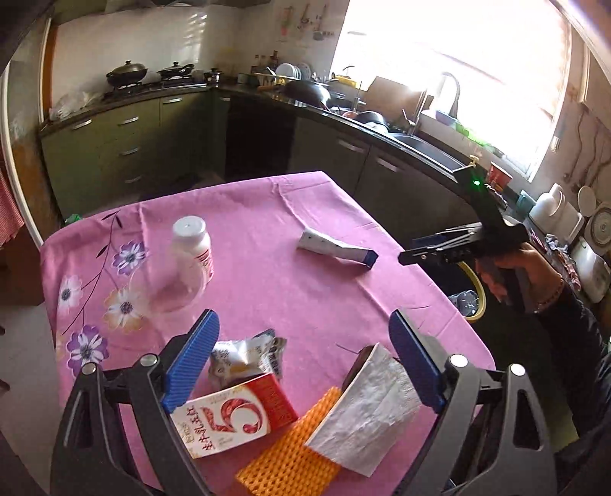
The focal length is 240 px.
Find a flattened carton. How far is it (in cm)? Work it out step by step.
Location: (336, 250)
Endpoints: (300, 237), (376, 260)
Apparent size = √((376 - 300)² + (260 - 237)²) = 79 px
Real size ≈ 12.4 cm
Distance = focal length × real size / apparent size = 240 × 12.4 / 79 = 37.7 cm
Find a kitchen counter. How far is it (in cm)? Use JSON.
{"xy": [382, 138], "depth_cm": 77.7}
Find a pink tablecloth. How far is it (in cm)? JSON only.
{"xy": [290, 267], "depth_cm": 33.7}
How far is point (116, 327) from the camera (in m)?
0.21
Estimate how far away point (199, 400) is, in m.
0.16
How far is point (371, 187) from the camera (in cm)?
88.3
